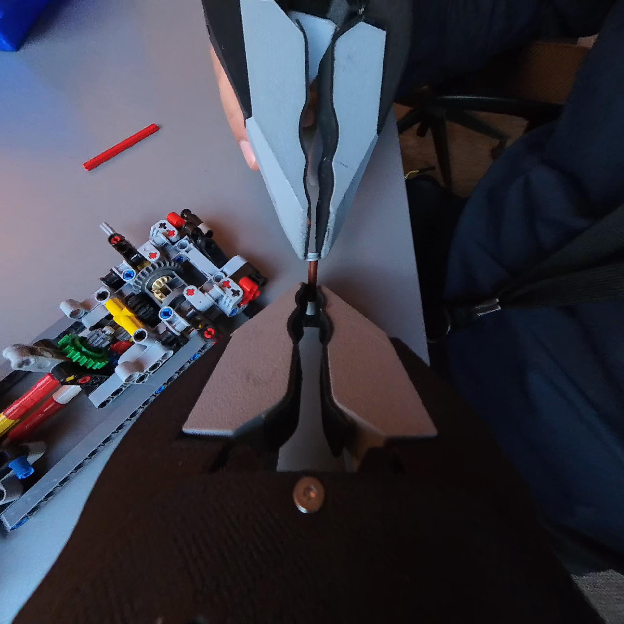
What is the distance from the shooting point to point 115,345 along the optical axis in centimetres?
14.7

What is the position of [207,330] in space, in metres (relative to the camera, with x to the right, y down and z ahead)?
(-0.053, 0.009, 0.133)

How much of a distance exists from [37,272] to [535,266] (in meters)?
0.313

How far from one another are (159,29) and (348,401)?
38.6 cm

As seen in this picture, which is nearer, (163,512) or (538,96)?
(163,512)

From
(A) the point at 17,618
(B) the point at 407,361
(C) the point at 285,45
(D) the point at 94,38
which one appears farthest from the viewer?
(D) the point at 94,38

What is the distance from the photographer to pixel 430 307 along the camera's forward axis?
0.209m

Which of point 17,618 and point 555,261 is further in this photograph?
point 555,261

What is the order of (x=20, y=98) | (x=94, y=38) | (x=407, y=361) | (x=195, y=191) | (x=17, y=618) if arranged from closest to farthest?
(x=17, y=618) < (x=407, y=361) < (x=195, y=191) < (x=20, y=98) < (x=94, y=38)

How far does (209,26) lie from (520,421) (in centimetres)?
25.9

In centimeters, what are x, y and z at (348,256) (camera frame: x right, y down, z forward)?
(2.5, -3.8, 17.9)

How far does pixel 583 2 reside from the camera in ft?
0.685

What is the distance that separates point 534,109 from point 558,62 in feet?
0.175

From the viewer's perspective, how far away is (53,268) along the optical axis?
171 mm

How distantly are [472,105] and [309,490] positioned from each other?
387mm

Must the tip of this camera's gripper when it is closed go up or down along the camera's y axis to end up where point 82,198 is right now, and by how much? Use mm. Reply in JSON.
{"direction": "up", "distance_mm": 67}

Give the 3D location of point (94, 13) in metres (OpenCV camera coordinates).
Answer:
(-0.218, -0.299, 0.262)

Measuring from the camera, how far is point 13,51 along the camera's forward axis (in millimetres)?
240

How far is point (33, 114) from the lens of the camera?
8.45 inches

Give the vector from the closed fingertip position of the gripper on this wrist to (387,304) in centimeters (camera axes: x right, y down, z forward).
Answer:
(4.9, 1.0, 1.6)

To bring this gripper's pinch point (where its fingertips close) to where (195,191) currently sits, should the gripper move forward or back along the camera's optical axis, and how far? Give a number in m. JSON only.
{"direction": "forward", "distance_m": 0.042}

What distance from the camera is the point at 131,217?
0.185 metres

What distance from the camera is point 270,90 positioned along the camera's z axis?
10.9cm

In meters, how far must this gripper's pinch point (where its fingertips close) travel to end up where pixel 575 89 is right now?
0.198

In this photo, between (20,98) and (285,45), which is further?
(20,98)

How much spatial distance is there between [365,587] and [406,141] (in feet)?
4.428

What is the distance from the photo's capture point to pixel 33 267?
171 mm
